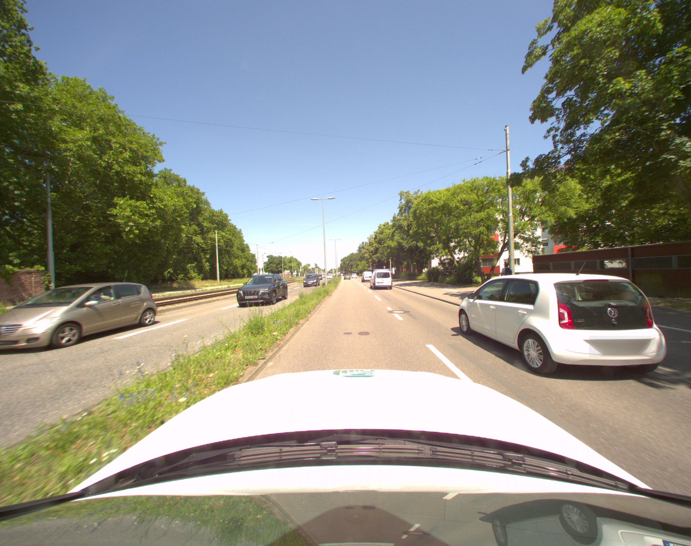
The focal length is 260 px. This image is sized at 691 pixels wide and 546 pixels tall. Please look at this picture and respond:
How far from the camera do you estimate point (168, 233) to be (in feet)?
91.9

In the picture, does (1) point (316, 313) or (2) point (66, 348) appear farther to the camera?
(1) point (316, 313)

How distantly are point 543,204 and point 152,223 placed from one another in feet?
113

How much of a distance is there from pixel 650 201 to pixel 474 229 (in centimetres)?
863

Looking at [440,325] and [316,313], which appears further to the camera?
[316,313]

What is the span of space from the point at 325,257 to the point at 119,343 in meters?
19.0

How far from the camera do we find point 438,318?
27.0 feet

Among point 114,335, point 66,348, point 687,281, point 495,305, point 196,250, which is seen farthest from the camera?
point 196,250

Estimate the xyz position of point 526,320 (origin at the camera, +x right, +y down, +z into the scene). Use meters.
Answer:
(2.75, 0.75, 4.03)

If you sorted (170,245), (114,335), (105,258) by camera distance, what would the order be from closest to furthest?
(114,335)
(105,258)
(170,245)

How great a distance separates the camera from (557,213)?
19610 millimetres

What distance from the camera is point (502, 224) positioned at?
1772cm

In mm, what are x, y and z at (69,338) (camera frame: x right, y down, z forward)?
(-8013, 1883, 7380)

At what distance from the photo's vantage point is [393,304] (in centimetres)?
1254

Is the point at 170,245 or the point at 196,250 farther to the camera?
the point at 196,250

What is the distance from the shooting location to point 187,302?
16.6 metres

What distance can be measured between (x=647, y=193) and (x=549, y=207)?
8.30m

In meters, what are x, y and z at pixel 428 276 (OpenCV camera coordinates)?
(9.52, 0.55, 31.42)

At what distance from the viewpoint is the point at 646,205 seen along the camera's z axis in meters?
10.3

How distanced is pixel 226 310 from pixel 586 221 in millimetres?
31174

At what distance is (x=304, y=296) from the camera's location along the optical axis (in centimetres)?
1353

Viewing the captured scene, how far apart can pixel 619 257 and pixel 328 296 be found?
1508 cm

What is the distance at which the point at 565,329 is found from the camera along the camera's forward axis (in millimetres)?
3310
